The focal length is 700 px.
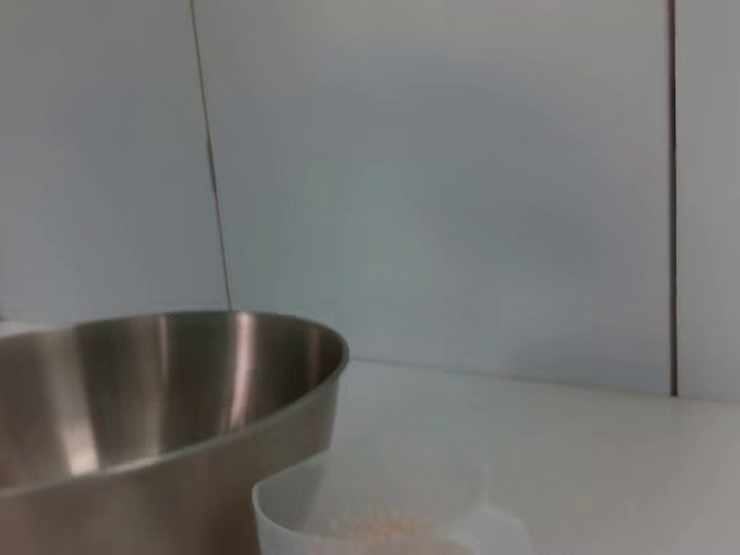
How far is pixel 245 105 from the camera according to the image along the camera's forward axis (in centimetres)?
60.6

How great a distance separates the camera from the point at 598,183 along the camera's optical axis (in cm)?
46.6

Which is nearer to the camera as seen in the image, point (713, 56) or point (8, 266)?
point (713, 56)

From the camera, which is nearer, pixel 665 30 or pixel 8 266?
pixel 665 30

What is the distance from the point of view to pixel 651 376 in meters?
0.482

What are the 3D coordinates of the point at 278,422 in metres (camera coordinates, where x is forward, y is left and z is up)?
(0.252, 0.036, -0.052)

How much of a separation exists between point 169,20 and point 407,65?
0.248 m

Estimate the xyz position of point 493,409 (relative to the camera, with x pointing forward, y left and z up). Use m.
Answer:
(0.496, -0.081, -0.093)

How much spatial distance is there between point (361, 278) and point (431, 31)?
0.202m

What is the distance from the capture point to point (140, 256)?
0.720 m

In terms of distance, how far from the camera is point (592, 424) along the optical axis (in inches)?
18.11

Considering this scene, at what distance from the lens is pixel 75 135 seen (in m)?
0.729

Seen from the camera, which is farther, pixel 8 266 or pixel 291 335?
pixel 8 266

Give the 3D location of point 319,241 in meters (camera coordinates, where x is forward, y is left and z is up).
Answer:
(0.599, 0.050, 0.033)

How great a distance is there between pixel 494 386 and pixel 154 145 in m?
0.396

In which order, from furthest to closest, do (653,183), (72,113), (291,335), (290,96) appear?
(72,113), (290,96), (653,183), (291,335)

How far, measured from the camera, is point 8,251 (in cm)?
83.0

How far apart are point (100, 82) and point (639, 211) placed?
52.4 centimetres

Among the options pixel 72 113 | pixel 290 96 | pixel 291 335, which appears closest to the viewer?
pixel 291 335

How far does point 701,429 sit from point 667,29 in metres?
0.245

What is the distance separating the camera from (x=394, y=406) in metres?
0.517

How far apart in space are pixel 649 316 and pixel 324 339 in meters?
0.244

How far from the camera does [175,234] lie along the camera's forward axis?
0.688m
